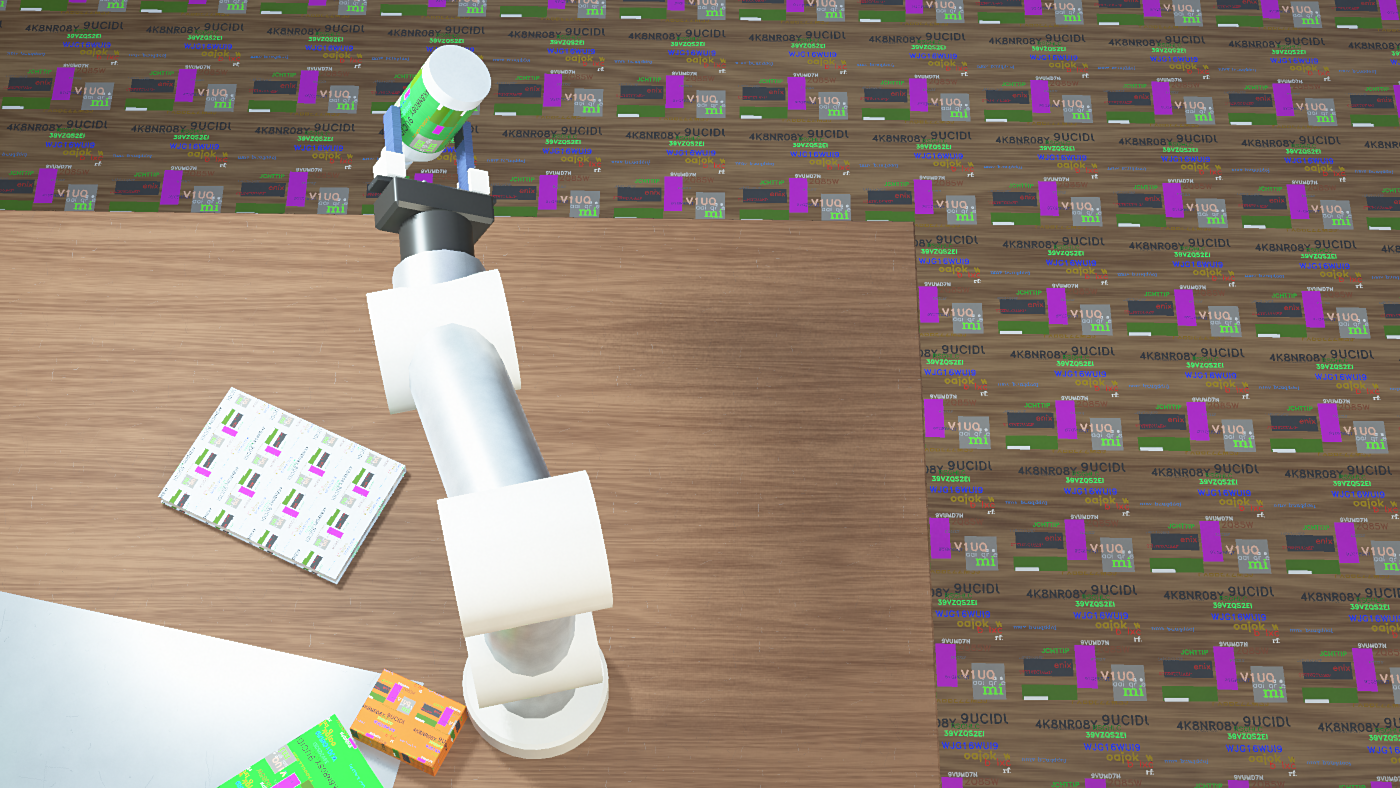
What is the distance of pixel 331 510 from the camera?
7.619ft

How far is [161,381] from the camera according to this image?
2.407 meters

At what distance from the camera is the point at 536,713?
2.184m

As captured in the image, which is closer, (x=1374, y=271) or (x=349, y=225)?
(x=349, y=225)

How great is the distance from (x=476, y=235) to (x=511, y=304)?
0.375 meters

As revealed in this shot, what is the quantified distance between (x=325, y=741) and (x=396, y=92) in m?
1.749

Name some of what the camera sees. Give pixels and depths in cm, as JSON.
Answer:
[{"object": "bottle", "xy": [440, 101], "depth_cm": 205.5}, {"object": "book", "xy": [283, 485], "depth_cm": 233.5}]

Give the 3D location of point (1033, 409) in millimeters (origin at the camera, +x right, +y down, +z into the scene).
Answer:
(511, 24, 3470)

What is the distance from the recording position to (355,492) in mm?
2333

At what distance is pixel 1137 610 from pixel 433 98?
5.389 feet

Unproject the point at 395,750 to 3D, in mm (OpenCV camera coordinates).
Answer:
(-294, 344, 2187)

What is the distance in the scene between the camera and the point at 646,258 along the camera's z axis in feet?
8.166

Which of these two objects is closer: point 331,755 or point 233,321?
point 331,755

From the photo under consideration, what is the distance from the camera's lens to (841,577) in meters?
2.309

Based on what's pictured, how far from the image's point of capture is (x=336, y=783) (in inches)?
86.11

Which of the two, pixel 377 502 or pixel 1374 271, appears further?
pixel 1374 271

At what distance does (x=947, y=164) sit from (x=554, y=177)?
63.9 cm

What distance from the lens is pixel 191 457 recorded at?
2.349 m
